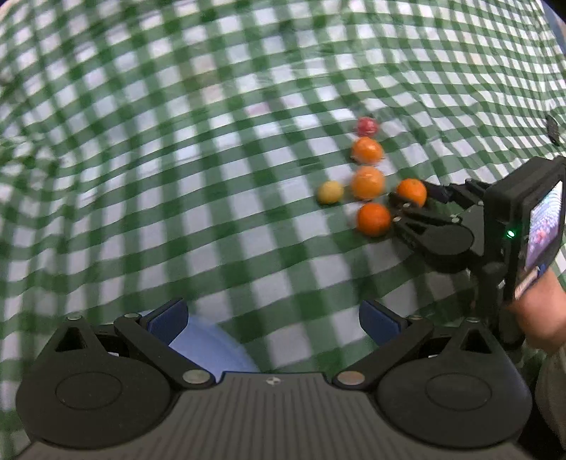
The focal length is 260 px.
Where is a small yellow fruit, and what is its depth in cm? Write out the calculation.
Pixel: (331, 192)
Edges: (317, 192), (343, 192)
Size in pixels = 343 - 317 = 26 px
Real size ≈ 3.0 cm
Distance from the camera = focal length * real size / size in pixels = 260 * 3.0 / 26 = 30.0 cm
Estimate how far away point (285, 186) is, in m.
0.314
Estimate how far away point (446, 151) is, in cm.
31.4
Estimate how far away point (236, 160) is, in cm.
34.2
